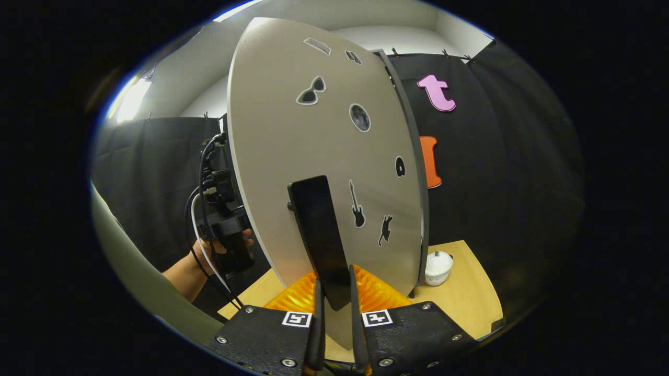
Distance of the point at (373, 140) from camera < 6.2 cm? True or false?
False
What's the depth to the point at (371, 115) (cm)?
12.7
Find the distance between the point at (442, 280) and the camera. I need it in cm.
18.7
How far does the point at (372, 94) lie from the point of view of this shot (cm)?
12.8
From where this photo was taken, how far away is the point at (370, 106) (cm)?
12.6
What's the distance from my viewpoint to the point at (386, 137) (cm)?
13.7
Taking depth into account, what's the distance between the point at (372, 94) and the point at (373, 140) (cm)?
5.6
